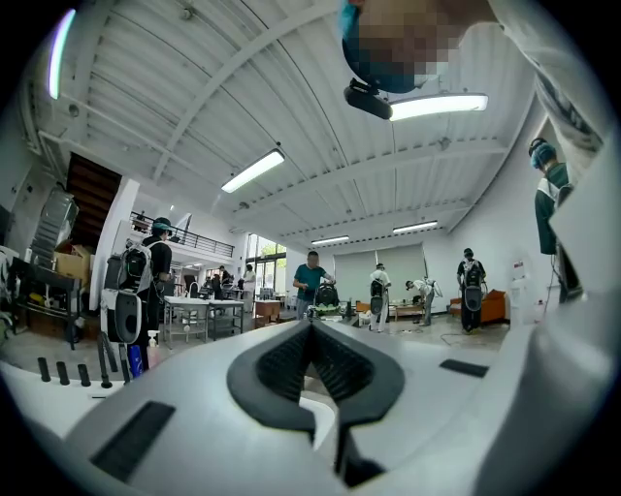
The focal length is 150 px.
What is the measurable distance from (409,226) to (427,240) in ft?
6.124

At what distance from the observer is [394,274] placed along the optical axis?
4695 millimetres

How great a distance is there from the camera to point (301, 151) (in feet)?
6.043

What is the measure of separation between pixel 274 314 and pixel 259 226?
2.544 meters

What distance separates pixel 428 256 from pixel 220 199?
6.294 meters

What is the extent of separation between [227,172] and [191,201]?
112.7cm

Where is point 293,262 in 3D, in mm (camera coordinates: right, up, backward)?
(-591, -534, -5587)

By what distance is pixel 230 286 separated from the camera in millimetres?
4404

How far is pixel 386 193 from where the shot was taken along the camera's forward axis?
106.03 inches

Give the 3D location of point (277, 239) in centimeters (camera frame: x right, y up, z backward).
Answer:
(-101.2, 27.8, -473.2)

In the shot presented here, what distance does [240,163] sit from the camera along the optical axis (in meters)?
1.964

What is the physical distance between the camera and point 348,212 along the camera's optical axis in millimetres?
3487

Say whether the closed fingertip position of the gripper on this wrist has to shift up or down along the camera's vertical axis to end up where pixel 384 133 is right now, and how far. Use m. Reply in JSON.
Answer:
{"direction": "up", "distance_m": 1.533}

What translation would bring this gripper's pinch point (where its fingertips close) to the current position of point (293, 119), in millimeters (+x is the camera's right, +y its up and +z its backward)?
(-186, 1549, -1262)

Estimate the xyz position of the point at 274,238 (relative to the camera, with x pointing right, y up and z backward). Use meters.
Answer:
(-1.114, 0.303, -4.614)

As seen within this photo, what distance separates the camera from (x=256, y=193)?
8.973 ft

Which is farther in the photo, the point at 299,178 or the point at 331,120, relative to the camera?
the point at 299,178

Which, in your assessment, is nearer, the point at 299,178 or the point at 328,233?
the point at 299,178

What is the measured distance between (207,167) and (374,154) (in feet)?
8.596

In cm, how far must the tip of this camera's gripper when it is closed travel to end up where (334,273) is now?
551.9

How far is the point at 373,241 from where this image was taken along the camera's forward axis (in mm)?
4998

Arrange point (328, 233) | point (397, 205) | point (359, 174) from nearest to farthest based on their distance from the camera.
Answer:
1. point (359, 174)
2. point (397, 205)
3. point (328, 233)

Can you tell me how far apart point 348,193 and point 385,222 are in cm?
143.3

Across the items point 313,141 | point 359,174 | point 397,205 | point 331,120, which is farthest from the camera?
point 397,205

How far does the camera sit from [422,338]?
2198 mm

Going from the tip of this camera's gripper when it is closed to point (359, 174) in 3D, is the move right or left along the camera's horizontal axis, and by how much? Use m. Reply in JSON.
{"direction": "right", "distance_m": 0.752}

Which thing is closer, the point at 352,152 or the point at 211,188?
the point at 352,152
